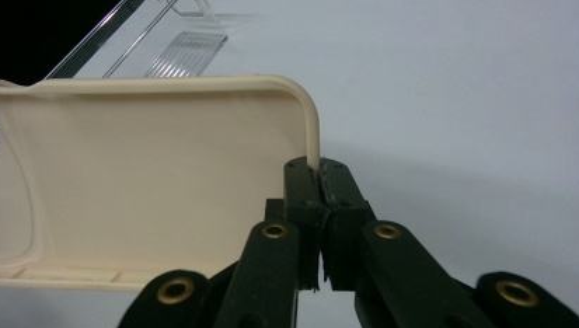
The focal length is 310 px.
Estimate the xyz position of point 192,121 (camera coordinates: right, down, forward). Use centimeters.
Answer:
(-4.7, -2.1, 14.6)

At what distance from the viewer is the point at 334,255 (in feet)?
0.26

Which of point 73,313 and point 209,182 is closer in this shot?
point 209,182

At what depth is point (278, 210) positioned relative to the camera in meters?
0.09

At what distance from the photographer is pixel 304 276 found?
0.267 feet

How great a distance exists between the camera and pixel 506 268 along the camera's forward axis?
15.3cm

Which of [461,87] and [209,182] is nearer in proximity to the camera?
[209,182]

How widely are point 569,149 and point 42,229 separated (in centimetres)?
30.0

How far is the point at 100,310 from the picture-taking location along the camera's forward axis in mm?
225

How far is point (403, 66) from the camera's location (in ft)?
0.80

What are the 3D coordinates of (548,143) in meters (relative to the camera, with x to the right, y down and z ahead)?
(0.150, -0.012, 0.176)

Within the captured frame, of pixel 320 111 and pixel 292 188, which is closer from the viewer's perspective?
pixel 292 188

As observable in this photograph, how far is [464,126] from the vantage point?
0.20 m

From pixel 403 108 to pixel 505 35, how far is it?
0.09 m

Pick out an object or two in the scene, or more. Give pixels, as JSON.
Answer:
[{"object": "clear tray", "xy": [154, 39]}]

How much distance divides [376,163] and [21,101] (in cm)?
20.7

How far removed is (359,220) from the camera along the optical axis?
0.259 ft

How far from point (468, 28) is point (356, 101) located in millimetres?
104
